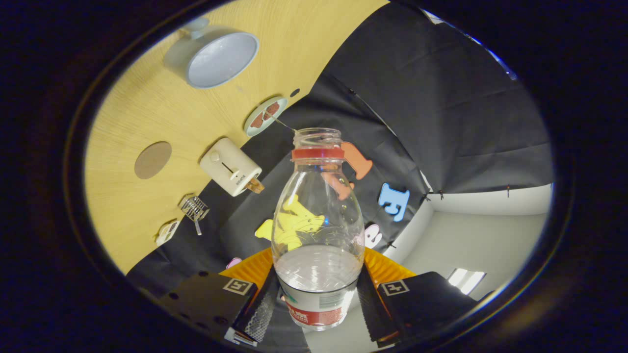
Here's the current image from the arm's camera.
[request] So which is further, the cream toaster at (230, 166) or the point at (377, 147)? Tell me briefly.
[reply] Probably the point at (377, 147).
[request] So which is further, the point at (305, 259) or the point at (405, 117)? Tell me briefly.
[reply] Probably the point at (405, 117).
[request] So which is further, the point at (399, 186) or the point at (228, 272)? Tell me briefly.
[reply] Probably the point at (399, 186).
